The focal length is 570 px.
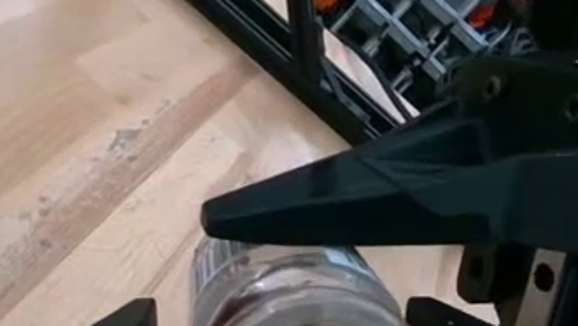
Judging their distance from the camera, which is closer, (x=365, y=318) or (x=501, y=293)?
(x=365, y=318)

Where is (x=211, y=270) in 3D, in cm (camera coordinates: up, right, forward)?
(-2.1, -1.5, 10.8)

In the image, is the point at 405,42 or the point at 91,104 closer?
the point at 91,104

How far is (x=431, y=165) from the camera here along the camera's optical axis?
115mm

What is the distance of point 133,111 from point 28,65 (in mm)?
74

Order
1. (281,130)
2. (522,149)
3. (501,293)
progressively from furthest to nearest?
(281,130)
(501,293)
(522,149)

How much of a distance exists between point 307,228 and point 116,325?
0.04 m

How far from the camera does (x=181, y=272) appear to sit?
1.049ft

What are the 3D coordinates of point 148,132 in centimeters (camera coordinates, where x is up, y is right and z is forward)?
(2.1, -9.7, 38.2)

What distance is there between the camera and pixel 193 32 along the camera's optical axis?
507mm

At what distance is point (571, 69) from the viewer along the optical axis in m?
0.12

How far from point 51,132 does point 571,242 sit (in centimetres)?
29.6

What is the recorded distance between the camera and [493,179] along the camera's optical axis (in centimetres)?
10.3

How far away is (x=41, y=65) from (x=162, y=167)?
0.336 ft

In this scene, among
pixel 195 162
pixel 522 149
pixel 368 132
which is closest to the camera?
pixel 522 149

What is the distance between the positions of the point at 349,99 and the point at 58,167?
32.2 cm

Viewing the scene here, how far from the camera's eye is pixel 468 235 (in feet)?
0.34

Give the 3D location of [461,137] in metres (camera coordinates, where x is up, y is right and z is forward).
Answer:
(0.005, 0.037, 0.130)

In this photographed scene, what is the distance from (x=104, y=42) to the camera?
0.42 meters

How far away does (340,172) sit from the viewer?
0.11 m

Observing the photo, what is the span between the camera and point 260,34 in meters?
0.54

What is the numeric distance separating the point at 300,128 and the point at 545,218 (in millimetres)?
413

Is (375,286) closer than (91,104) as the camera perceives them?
Yes
